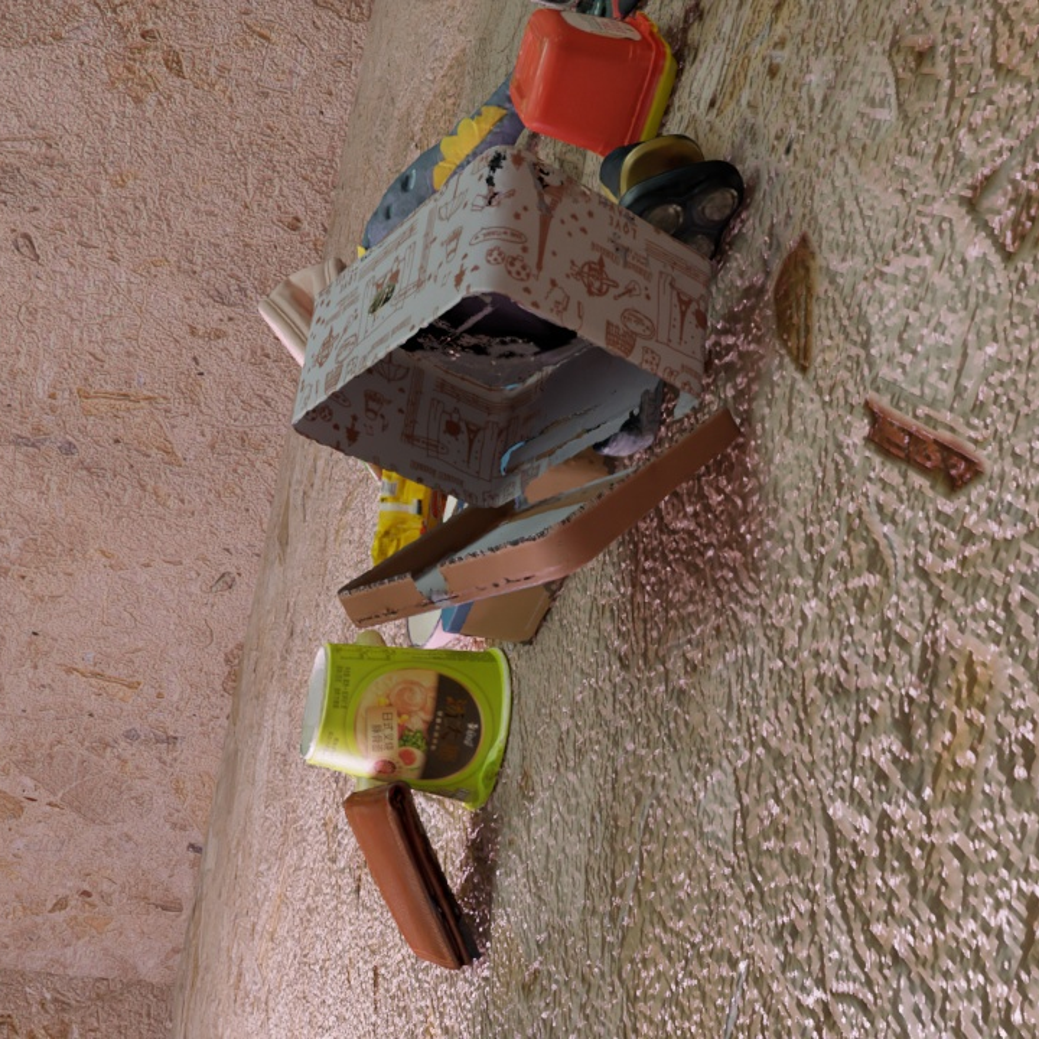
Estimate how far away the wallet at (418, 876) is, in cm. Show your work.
Edges: (375, 786), (453, 969)
Physical size across the line of sight ≈ 13.0 cm
Size in pixels = √((453 - 375)² + (969 - 786)²) = 199 px
Focal length ≈ 1320 px
Distance = focal length × physical size / size in pixels = 1320 × 13.0 / 199 = 86.2 cm
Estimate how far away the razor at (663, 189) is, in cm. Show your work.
Edges: (608, 154), (728, 228)
Physical size across the line of sight ≈ 7.4 cm
Size in pixels = √((728 - 608)² + (228 - 154)²) = 141 px
Distance = focal length × physical size / size in pixels = 1320 × 7.4 / 141 = 69.3 cm
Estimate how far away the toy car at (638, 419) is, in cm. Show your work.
Edges: (665, 382), (597, 453)
Physical size across the line of sight ≈ 5.1 cm
Size in pixels = √((665 - 597)² + (453 - 382)²) = 98 px
Distance = focal length × physical size / size in pixels = 1320 × 5.1 / 98 = 68.7 cm
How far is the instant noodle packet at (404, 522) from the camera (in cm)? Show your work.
Edges: (380, 470), (380, 562)
Physical size across the line of sight ≈ 6.3 cm
Size in pixels = 562 - 470 = 92 px
Distance = focal length × physical size / size in pixels = 1320 × 6.3 / 92 = 90.4 cm
